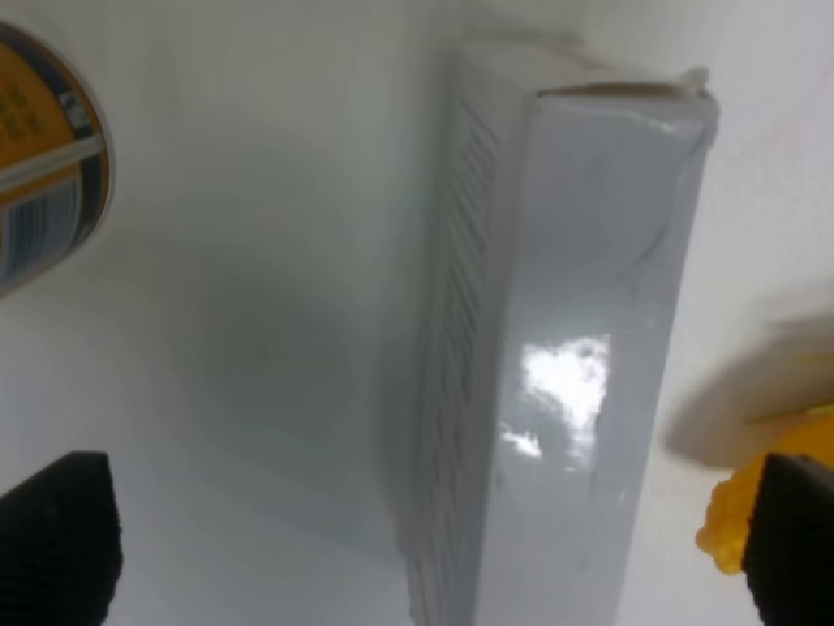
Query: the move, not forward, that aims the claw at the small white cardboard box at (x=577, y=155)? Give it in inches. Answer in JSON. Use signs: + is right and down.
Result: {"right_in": 0.8, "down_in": -2.0}
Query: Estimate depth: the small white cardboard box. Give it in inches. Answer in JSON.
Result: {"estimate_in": 4.6}
